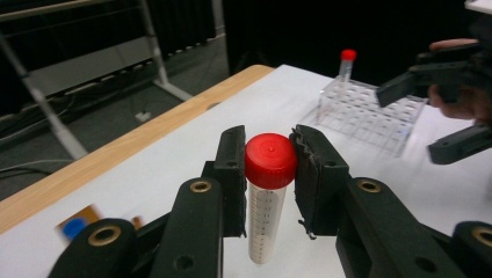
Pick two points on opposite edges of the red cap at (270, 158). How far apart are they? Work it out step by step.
Actual span: about 2.3 cm
Edge pixels: (270, 133), (270, 189)
Span in the image = 189 - 133 = 56 px
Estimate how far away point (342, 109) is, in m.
0.444
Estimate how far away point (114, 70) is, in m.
1.662
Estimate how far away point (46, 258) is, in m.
0.308
